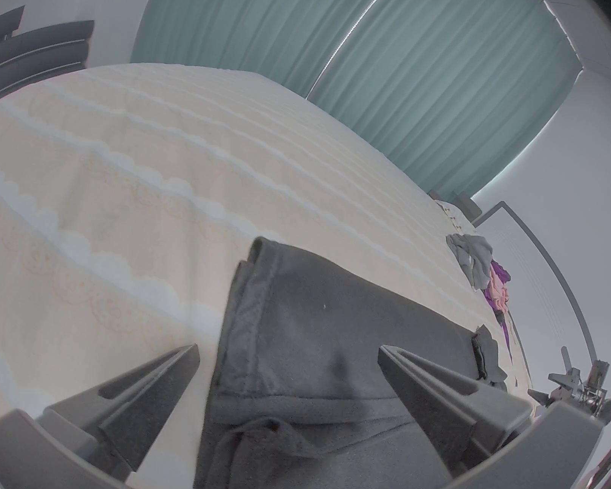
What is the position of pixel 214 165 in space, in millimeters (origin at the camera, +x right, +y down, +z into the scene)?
(-84, -76, 167)

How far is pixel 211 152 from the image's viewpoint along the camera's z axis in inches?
6.95

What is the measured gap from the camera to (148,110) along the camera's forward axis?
165 millimetres

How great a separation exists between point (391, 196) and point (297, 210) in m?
0.379

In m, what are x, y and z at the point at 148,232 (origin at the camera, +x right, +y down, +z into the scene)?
(-0.093, -0.008, 0.096)

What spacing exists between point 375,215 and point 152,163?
1.011 ft

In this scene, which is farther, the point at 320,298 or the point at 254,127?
the point at 254,127

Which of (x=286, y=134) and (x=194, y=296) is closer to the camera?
(x=194, y=296)

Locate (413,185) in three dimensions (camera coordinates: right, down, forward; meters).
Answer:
(0.620, -0.340, 1.039)

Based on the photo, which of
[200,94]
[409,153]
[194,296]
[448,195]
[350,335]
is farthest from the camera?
[448,195]

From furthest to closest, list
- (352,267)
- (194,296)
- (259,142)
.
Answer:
(259,142), (352,267), (194,296)

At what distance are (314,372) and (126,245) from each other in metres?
0.129

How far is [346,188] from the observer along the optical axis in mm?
319

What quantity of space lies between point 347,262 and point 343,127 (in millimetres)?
985

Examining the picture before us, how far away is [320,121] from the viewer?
2.166 feet

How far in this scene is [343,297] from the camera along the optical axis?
0.147 meters

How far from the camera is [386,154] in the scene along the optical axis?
4.875 feet

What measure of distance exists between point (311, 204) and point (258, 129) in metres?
0.171

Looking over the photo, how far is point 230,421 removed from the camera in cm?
6.2

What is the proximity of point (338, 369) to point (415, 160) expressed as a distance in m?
1.820

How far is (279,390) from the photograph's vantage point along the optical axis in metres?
0.083

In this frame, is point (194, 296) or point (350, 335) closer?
point (194, 296)

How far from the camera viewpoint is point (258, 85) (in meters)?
0.610
